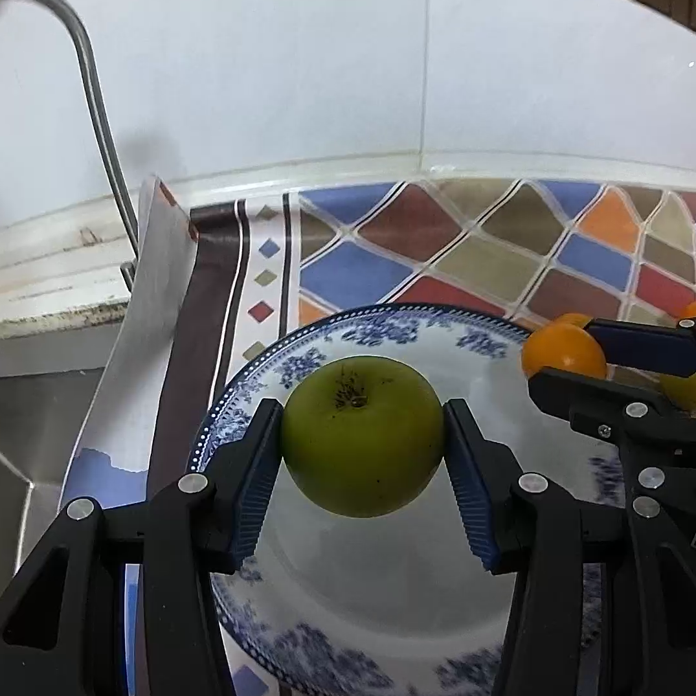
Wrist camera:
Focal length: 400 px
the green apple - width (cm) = 4.5
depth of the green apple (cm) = 9.6
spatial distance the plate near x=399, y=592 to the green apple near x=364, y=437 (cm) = 9.2
